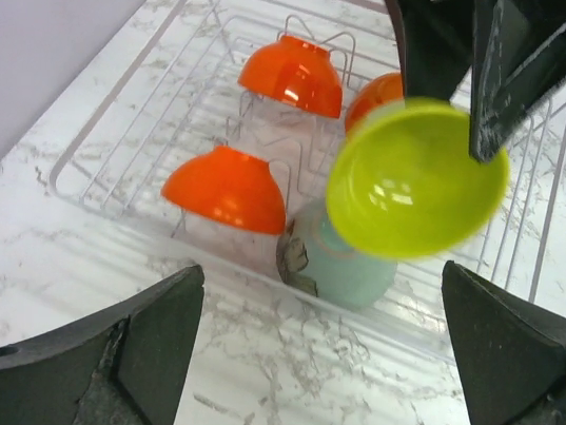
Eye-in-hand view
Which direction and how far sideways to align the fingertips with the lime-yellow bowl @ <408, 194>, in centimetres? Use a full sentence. I need to move sideways to line up with the lime-yellow bowl @ <408, 194>, and the move is 5.5 cm to the right.
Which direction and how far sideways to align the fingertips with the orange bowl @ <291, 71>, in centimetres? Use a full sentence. I need to move sideways to line up with the orange bowl @ <291, 71>, and the move is 3.1 cm to the left.
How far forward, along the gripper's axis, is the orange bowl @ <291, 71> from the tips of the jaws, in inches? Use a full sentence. The approach depth from the fingertips to the orange bowl @ <291, 71> is about 10.7 in.
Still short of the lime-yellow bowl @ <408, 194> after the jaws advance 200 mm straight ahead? no
